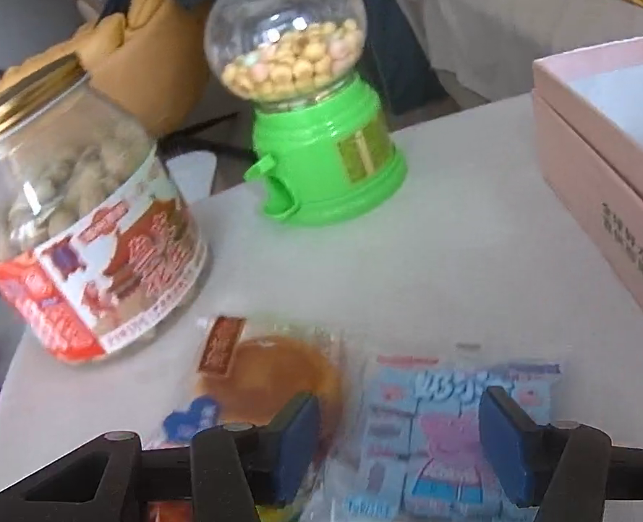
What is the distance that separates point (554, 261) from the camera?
0.22m

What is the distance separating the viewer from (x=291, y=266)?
28.2 cm

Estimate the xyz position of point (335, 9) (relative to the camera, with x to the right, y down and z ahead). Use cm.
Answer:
(0.4, -12.7, 25.4)

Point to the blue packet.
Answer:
(451, 437)

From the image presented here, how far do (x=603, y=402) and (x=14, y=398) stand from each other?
305 mm

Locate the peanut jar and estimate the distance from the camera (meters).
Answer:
(81, 222), 0.231 meters

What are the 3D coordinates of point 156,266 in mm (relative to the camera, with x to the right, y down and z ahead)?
(-83, 2, 264)

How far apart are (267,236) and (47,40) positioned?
4161 millimetres

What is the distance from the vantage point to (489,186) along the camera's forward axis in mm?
278

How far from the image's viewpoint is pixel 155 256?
10.37 inches

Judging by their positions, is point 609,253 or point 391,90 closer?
point 609,253

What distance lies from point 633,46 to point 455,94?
1.14 metres

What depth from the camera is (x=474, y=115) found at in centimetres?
34.6

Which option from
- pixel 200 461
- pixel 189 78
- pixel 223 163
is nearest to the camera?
pixel 200 461

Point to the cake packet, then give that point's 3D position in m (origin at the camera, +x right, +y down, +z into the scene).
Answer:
(267, 373), at (-0.020, 0.040, 0.193)

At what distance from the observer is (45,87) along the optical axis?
223 millimetres

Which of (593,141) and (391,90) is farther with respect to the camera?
(391,90)

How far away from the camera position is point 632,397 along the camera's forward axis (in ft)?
0.52

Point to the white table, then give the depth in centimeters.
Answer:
(465,199), 27.6 centimeters

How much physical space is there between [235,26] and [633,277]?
21.8 cm

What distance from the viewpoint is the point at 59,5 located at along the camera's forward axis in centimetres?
377.2
